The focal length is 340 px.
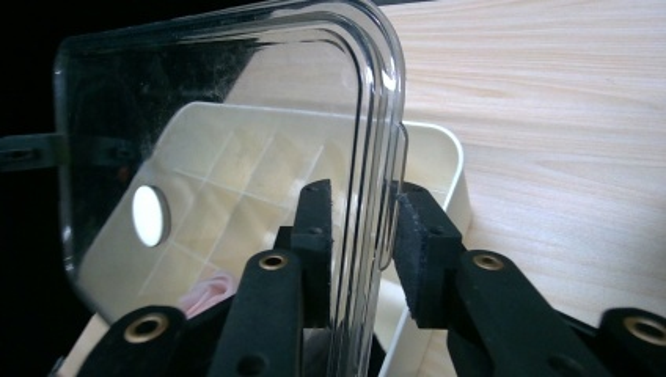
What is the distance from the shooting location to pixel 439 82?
0.988 feet

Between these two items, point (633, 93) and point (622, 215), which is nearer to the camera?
point (622, 215)

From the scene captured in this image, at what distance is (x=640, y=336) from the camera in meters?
0.056

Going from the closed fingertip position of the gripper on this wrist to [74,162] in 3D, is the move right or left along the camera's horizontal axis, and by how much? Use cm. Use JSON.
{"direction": "left", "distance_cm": 21.6}

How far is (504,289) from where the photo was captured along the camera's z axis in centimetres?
6.3

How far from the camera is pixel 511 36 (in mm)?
286

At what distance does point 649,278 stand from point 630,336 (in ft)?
0.569

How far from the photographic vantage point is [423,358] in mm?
214

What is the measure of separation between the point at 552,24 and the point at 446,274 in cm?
29.1

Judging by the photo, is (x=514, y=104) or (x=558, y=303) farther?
(x=514, y=104)

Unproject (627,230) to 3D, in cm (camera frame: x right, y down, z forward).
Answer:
(16.9, 2.3, 19.3)

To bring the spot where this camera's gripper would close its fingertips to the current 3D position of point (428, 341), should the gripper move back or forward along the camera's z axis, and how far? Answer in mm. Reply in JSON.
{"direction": "forward", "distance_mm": 99}

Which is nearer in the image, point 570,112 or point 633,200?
point 633,200

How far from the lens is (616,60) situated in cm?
23.6

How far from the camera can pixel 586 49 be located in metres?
0.250

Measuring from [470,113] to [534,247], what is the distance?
4.56 inches

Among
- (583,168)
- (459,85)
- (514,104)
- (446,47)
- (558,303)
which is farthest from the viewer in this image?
(446,47)

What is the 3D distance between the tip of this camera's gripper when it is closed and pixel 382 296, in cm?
14.6

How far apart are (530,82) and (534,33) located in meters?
0.049

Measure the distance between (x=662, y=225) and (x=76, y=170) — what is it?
1.309 feet

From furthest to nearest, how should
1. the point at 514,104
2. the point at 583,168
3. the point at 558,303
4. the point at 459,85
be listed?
1. the point at 459,85
2. the point at 514,104
3. the point at 583,168
4. the point at 558,303

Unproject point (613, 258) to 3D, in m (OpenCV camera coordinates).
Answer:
(0.159, 0.039, 0.190)

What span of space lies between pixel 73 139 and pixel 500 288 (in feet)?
1.043

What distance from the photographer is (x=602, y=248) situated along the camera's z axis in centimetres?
19.5

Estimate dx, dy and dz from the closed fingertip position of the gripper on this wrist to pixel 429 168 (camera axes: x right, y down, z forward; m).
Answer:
(0.057, -0.022, 0.117)

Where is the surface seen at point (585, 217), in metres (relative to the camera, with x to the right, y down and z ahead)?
(0.154, 0.017, 0.205)

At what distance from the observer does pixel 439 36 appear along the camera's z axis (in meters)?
0.323
